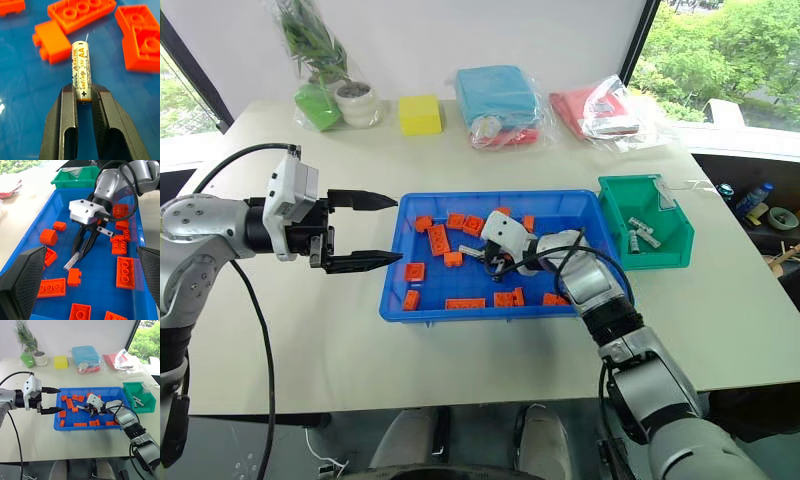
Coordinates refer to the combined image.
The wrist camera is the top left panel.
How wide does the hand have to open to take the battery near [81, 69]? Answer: approximately 0.014 m
